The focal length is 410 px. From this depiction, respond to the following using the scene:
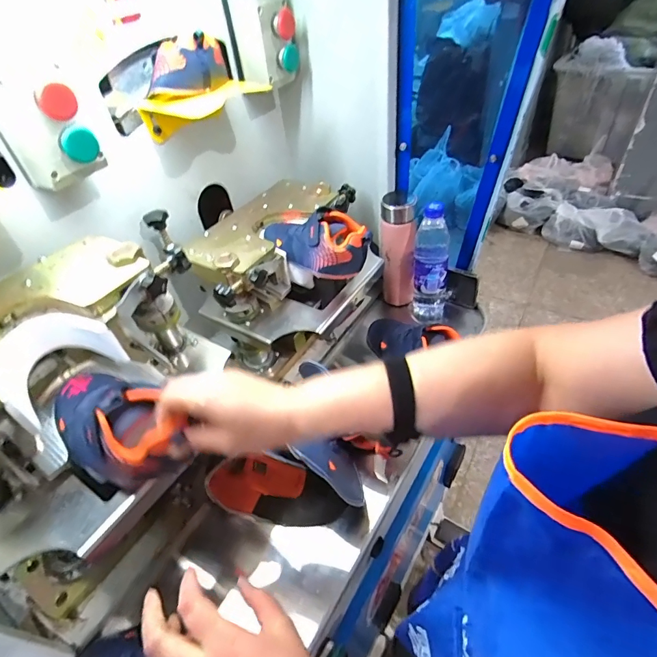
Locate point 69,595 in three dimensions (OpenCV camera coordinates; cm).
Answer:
(-32.1, 33.2, 50.5)

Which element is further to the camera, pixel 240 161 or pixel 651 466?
pixel 240 161

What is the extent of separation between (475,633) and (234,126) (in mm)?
779

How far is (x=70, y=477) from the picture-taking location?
16.95 inches

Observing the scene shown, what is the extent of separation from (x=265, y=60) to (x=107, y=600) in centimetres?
80.6

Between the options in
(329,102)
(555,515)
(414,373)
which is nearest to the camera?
(555,515)

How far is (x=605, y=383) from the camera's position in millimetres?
282

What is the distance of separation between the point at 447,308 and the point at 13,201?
0.71 metres

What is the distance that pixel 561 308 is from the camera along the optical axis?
1.83 meters

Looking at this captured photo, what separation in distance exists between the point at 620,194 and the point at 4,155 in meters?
2.73

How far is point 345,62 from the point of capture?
0.76 metres

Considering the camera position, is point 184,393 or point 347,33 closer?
point 184,393

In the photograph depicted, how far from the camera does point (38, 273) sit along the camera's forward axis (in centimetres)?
46.0

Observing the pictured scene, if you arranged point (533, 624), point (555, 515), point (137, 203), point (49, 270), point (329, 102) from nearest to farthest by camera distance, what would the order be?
point (555, 515) → point (533, 624) → point (49, 270) → point (137, 203) → point (329, 102)

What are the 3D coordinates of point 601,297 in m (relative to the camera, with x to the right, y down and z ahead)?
(1.261, -0.143, 1.877)

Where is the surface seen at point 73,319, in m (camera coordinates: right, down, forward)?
(-0.266, -0.009, 0.424)

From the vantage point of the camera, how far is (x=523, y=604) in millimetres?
229

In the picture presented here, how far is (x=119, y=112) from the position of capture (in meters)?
0.58

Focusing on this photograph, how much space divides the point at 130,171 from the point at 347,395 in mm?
481

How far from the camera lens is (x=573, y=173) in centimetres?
240.2

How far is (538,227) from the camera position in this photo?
7.644 feet

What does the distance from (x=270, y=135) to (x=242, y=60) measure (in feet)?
0.49
